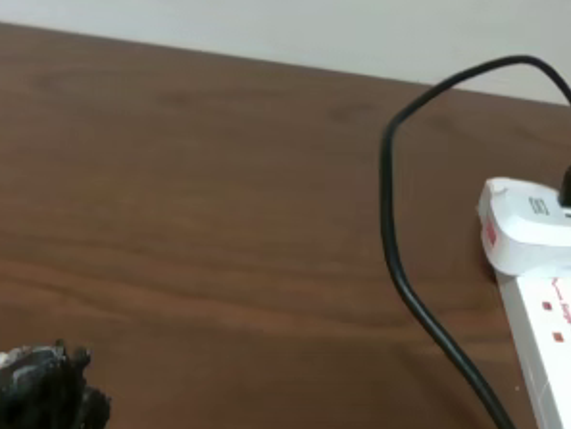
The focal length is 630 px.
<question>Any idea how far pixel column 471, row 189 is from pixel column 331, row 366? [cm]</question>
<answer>20.4 cm</answer>
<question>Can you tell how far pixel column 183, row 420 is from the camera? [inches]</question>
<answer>11.1 in</answer>
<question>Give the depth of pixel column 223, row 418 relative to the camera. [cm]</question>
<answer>28.3 cm</answer>
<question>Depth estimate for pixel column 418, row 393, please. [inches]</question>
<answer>11.7 in</answer>
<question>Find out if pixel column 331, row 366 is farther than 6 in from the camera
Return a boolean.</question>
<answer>true</answer>
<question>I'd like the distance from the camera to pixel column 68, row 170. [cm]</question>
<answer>43.1 cm</answer>
